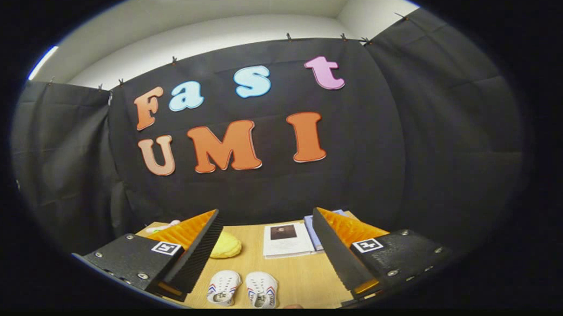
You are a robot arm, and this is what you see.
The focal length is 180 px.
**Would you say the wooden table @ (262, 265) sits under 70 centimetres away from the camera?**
Yep.

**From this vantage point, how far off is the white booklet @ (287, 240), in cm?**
67.1 centimetres, roughly.

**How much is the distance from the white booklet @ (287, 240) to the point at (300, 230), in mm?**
Roughly 97 millimetres in a straight line.

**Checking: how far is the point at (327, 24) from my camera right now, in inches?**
Looks like 39.2 inches.

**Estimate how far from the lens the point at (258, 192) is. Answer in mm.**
Roughly 888 millimetres from the viewpoint.

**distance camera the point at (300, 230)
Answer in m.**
It's 0.745 metres away.

